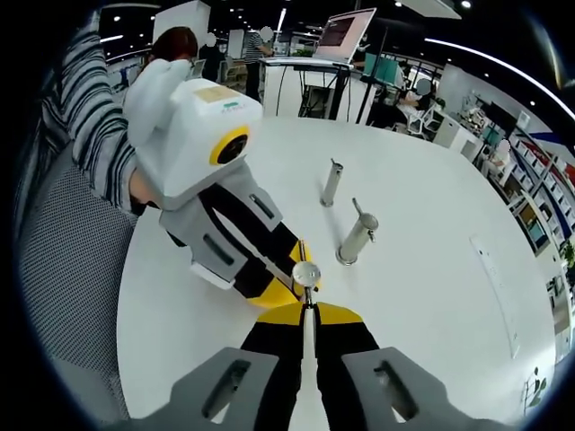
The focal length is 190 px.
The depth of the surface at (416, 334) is 15.3 centimeters.
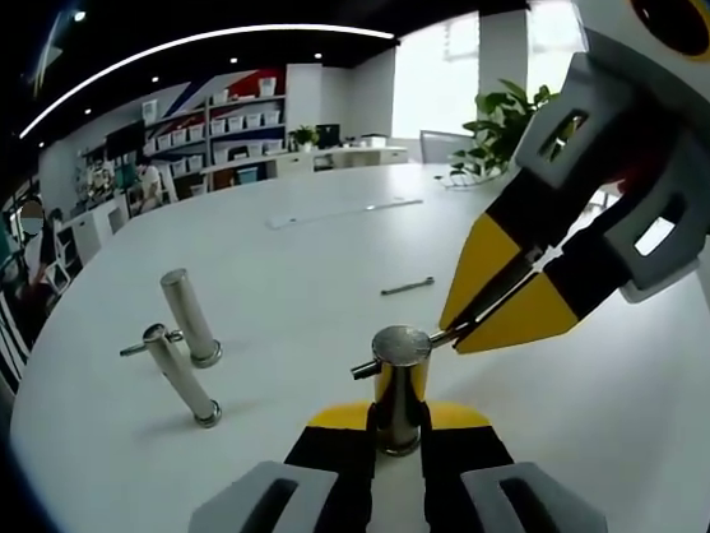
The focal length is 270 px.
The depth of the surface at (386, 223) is 39.4 centimeters.
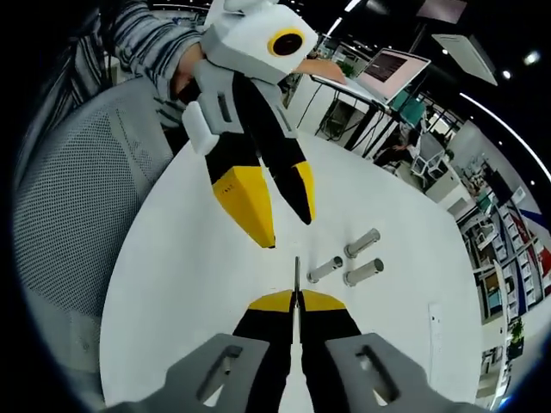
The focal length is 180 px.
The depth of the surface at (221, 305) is 17.4 centimeters.
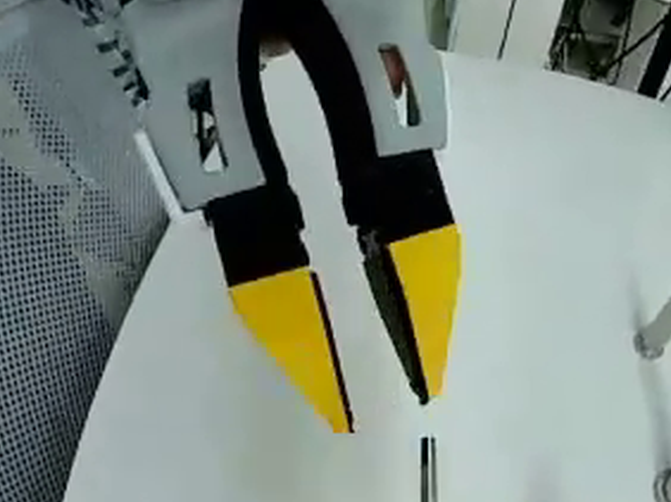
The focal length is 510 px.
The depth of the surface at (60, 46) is 24.0 centimeters.
